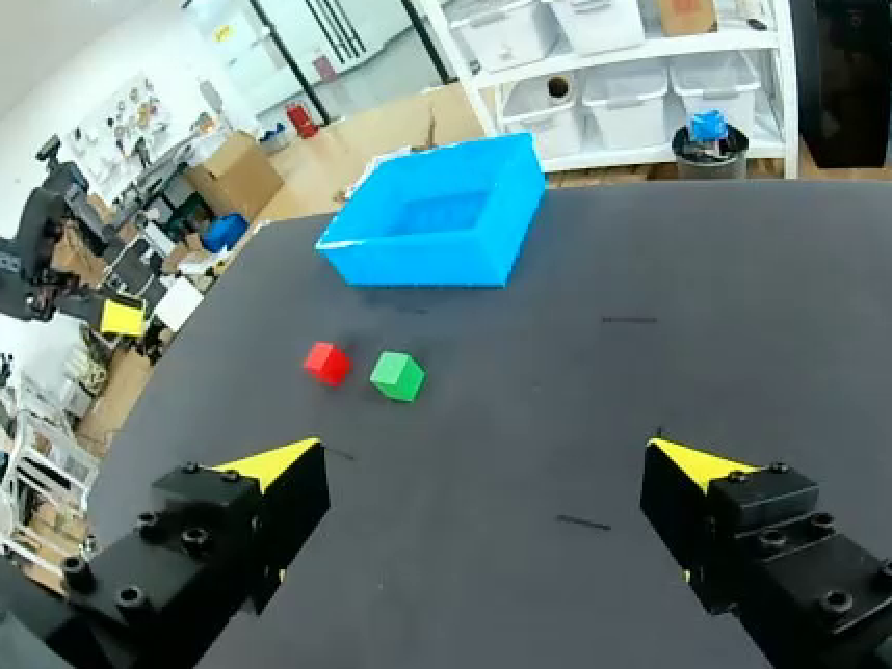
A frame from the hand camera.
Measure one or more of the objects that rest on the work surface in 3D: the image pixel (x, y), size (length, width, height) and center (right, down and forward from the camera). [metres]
green cube: [398, 377]; [0.033, 0.032, 0.027]; [-0.041, 0.040, 0.378] m

